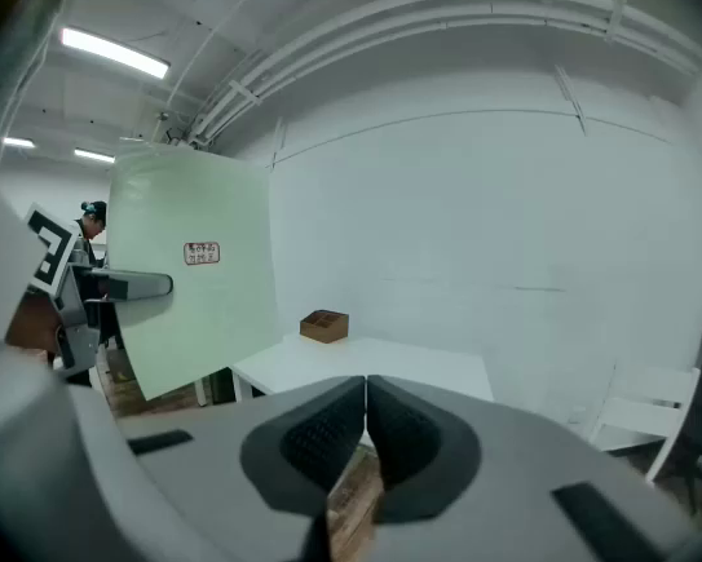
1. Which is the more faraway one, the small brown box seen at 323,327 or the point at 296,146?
the point at 296,146
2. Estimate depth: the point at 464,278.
0.924 meters
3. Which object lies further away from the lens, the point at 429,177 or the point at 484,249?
the point at 429,177
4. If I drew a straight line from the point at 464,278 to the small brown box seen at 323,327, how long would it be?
0.769 meters
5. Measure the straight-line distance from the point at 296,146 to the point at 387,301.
1.600 meters
